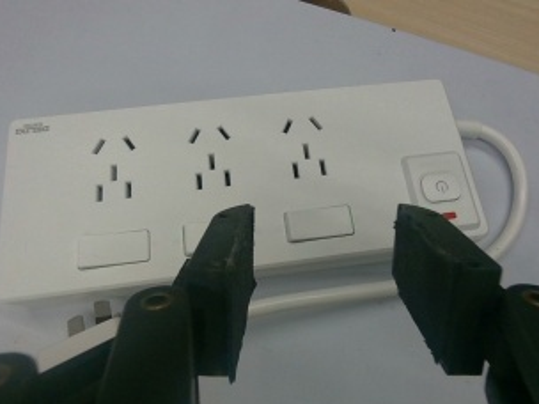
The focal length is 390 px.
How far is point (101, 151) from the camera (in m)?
0.176
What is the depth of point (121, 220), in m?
0.166
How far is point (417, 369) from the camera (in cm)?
17.5
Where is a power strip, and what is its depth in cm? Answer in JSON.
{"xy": [124, 176], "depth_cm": 17.2}
